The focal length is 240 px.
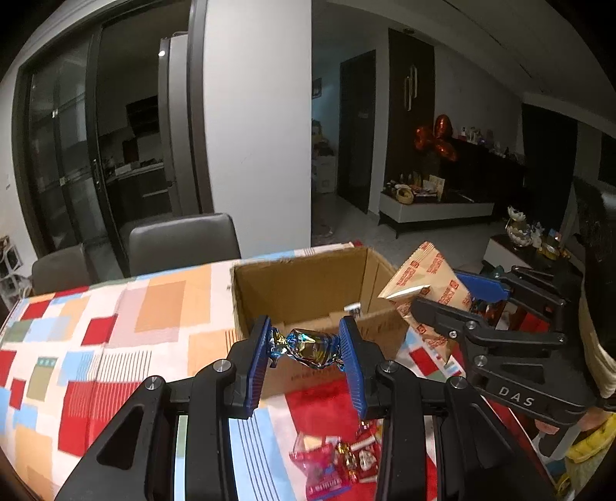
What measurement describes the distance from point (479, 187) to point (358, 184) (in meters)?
1.85

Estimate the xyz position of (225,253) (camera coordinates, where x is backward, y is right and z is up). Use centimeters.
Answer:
(-68.6, -23.9, 2.6)

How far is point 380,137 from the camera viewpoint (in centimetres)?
226.4

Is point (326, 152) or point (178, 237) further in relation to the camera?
point (326, 152)

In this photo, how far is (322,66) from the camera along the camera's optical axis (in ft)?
9.37

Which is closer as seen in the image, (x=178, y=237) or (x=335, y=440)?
(x=335, y=440)

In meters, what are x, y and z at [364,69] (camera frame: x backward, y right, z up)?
(-2.123, 0.719, 2.351)

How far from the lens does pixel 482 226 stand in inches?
108.80

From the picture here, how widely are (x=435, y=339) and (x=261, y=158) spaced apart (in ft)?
4.29

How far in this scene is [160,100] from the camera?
102.5 cm

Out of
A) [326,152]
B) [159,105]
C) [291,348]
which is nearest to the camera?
[291,348]

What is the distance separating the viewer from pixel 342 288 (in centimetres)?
43.2

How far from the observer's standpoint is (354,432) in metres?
0.27

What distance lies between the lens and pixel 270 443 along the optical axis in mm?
254

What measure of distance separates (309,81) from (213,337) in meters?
1.34

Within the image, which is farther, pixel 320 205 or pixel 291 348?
pixel 320 205

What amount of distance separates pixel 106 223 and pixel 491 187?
4546 millimetres

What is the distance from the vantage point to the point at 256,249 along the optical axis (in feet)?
5.04

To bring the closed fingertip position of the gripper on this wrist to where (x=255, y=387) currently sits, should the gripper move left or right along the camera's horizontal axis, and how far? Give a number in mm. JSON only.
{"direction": "left", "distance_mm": 17}

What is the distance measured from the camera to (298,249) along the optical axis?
5.353ft

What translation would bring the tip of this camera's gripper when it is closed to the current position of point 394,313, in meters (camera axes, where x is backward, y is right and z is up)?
(-0.143, 0.110, -0.028)

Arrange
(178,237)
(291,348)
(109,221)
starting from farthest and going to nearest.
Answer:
(109,221) → (178,237) → (291,348)

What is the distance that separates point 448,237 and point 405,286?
2794 millimetres

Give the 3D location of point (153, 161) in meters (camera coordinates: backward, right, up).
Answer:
(-2.628, -2.149, 1.429)

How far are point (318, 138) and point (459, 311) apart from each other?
13.221ft

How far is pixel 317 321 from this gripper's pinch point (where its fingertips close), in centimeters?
32.6

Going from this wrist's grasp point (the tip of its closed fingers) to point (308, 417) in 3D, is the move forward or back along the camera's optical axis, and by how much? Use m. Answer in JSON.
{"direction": "forward", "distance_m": 0.161}
